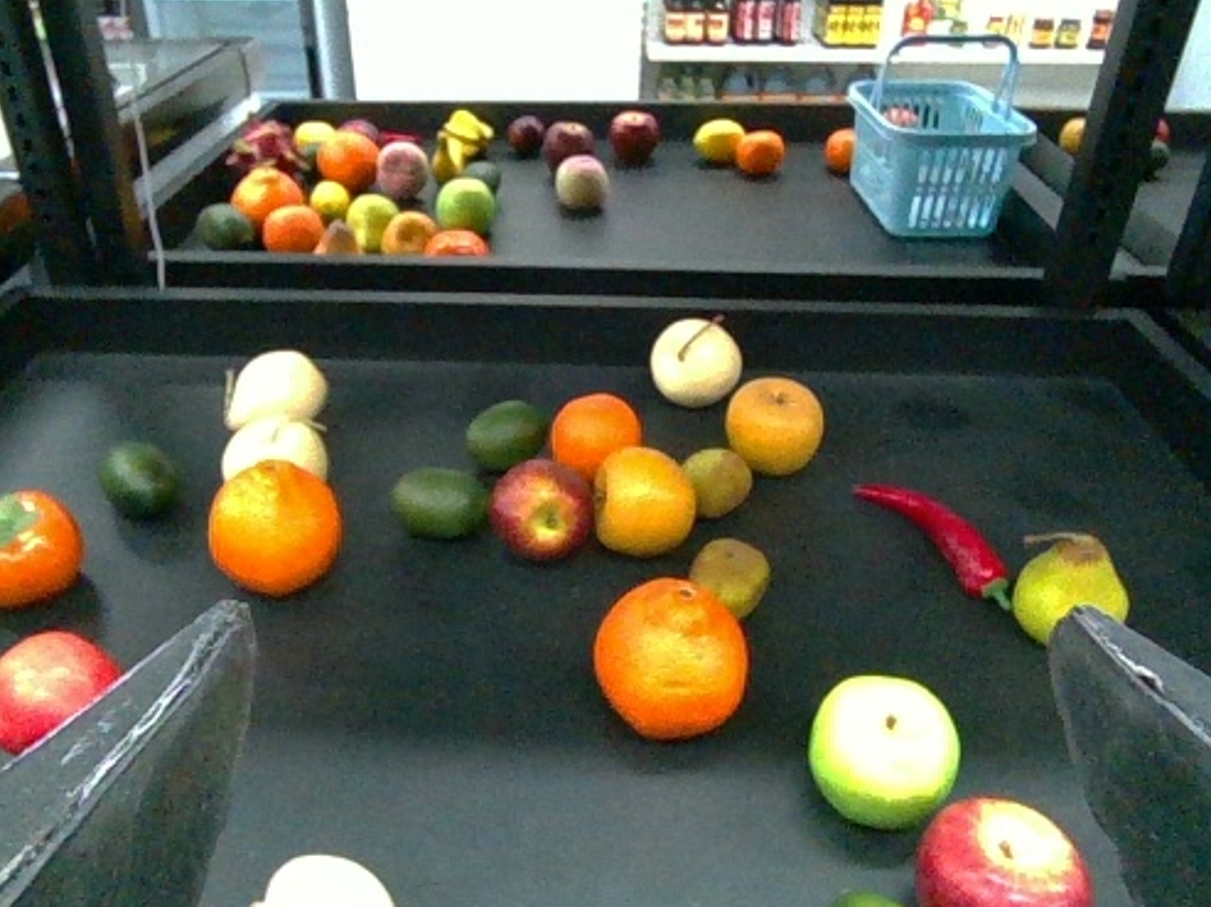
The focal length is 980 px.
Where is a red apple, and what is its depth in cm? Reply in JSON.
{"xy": [1000, 883], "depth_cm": 47.0}
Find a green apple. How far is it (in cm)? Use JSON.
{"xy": [883, 748], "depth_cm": 54.6}
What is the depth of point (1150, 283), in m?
1.108
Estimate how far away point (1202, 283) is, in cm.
106.4
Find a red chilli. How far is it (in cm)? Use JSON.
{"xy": [971, 554], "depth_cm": 74.8}
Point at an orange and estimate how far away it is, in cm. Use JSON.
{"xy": [671, 655], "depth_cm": 58.5}
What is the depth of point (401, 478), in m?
0.870
